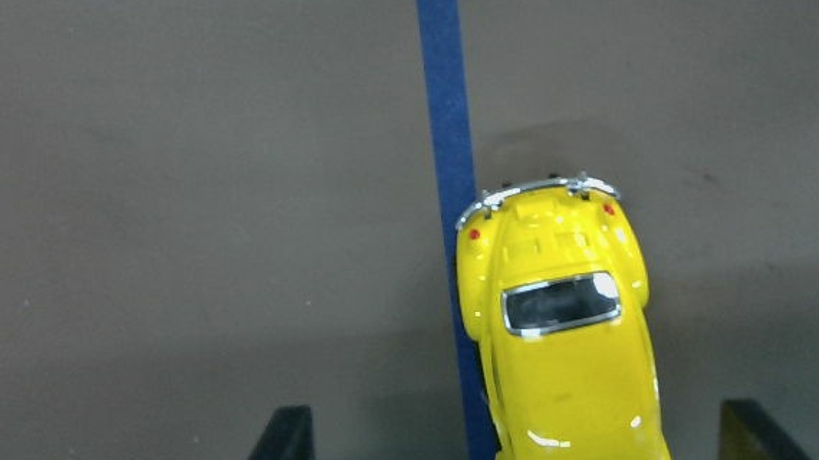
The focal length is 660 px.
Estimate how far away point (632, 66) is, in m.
0.17
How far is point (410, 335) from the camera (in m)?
0.19
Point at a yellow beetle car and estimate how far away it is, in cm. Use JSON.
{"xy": [551, 263], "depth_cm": 15.2}
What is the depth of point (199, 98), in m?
0.17
